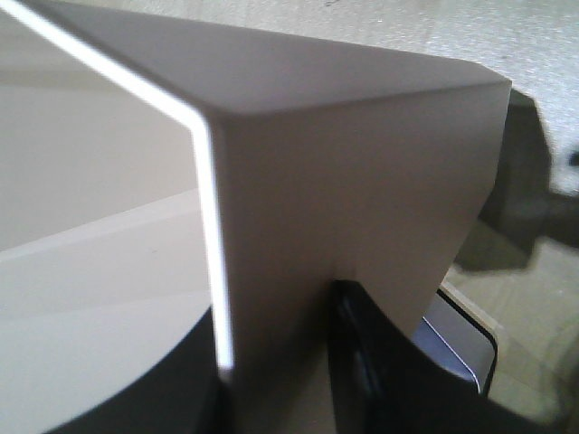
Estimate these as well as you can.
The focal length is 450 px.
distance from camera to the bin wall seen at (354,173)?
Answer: 10.8 centimeters.
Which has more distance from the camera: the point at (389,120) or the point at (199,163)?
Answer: The point at (389,120).
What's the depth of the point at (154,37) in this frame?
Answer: 10.2 centimeters.
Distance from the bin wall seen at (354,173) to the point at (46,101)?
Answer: 28.6 centimeters.
